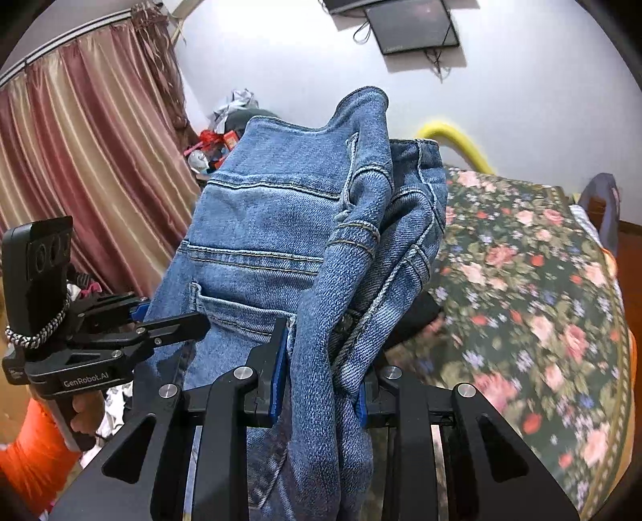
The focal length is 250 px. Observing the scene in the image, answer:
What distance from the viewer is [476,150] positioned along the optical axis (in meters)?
0.997

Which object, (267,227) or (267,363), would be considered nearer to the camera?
(267,363)

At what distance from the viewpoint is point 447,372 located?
240mm

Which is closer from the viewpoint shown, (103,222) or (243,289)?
(243,289)

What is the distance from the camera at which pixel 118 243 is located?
1.165 meters

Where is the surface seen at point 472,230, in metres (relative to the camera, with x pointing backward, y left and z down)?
(-0.420, -0.317, -0.071)

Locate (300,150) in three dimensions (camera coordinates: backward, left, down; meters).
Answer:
(-0.160, 0.009, -0.081)

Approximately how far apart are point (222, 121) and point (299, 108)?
0.526m

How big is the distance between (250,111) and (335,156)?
1536mm

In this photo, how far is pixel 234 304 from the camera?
0.460 feet

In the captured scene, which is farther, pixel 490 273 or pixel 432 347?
pixel 490 273

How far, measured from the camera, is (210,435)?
0.050 metres

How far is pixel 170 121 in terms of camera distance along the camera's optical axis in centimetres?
143.2

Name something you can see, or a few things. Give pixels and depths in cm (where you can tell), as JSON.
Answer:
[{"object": "pants", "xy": [273, 241], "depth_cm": 13.8}, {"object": "curtain", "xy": [80, 160]}, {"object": "floral bedspread", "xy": [521, 281], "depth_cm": 30.0}]

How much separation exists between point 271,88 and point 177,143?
798 mm

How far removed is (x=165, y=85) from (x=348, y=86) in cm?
140.7

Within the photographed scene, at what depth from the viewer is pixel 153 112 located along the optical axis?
49.00 inches

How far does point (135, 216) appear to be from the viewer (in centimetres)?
125.0
